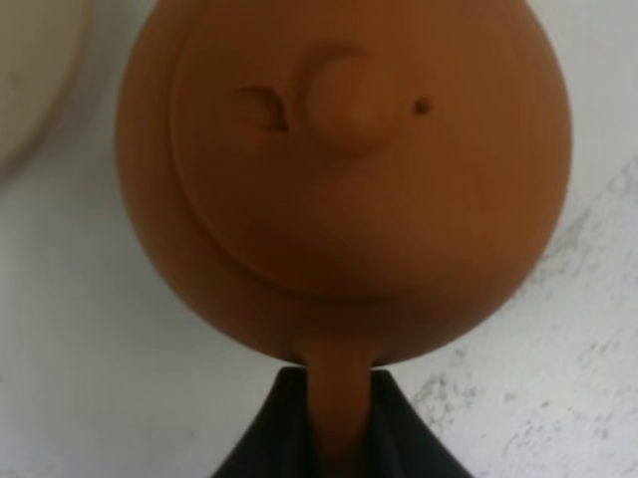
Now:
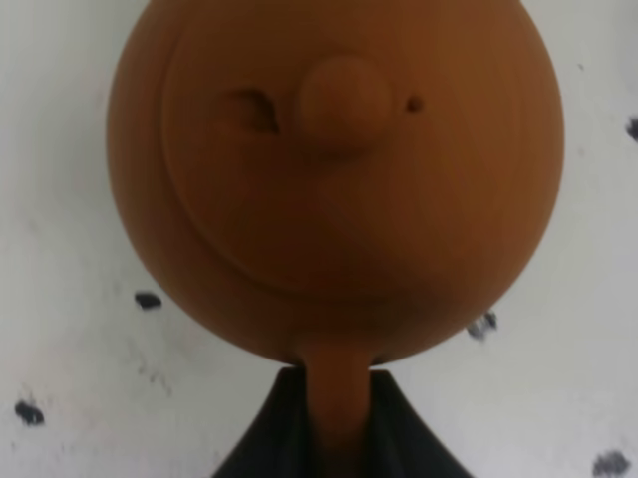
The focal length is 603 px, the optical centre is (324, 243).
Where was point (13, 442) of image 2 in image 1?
out of view
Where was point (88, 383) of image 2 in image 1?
out of view
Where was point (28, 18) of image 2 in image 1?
out of view
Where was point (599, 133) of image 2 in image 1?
out of view
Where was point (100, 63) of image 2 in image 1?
out of view
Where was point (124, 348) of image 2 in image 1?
out of view
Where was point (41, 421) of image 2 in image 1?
out of view
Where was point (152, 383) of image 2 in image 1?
out of view
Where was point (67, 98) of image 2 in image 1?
out of view
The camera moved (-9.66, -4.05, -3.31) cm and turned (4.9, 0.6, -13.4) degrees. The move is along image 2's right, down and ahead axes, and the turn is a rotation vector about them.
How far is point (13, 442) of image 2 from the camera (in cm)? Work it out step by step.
Same point in image 1: out of view, so can't triangulate
Estimated depth: about 21.5 cm
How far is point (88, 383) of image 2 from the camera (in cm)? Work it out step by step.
Same point in image 1: out of view, so can't triangulate
Estimated depth: about 21.2 cm
